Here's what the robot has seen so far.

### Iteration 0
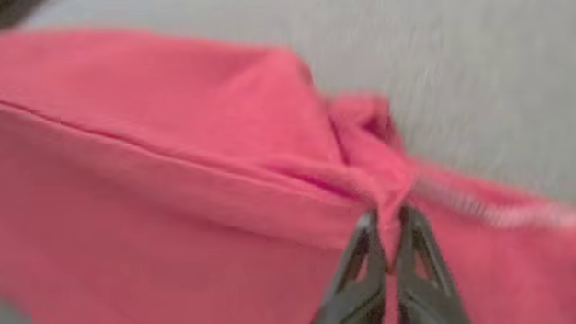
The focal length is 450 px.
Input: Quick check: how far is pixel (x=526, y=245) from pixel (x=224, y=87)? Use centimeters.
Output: 13.3 cm

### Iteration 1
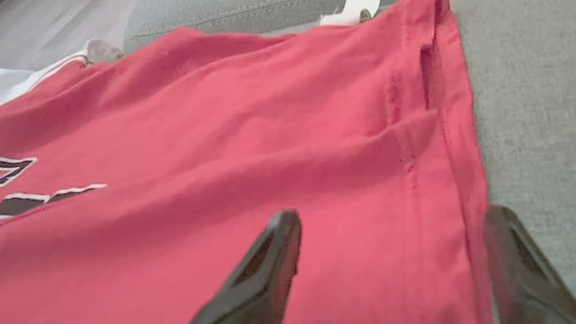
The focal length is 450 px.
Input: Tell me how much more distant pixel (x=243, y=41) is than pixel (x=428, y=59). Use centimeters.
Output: 8.0 cm
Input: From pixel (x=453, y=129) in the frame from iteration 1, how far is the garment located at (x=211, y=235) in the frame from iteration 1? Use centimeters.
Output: 9.5 cm
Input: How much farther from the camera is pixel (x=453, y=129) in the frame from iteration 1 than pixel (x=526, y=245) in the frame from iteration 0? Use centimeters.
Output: 3.3 cm

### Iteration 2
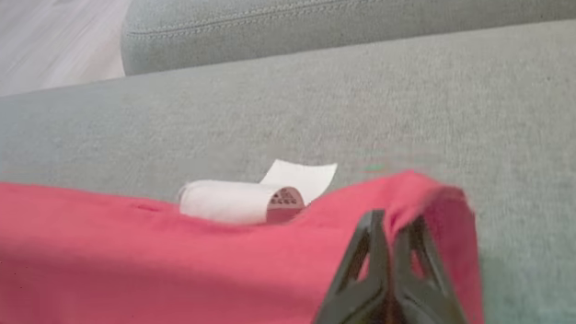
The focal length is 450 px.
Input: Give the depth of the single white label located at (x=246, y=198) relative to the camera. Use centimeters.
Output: 15.9 cm
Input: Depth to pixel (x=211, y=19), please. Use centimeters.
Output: 45.7 cm
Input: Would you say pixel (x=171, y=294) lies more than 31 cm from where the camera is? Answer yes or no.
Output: No
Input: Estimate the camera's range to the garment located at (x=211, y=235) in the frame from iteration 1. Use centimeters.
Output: 16.4 cm
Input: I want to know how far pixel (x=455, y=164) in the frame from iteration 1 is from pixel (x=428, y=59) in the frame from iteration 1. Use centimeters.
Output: 7.0 cm
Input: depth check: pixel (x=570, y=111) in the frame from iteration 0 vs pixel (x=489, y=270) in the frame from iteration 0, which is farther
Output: Pixel (x=570, y=111) in the frame from iteration 0
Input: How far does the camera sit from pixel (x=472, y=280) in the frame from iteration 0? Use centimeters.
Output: 13.4 cm
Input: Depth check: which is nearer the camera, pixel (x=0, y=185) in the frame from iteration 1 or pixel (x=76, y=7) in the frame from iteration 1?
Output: Pixel (x=0, y=185) in the frame from iteration 1
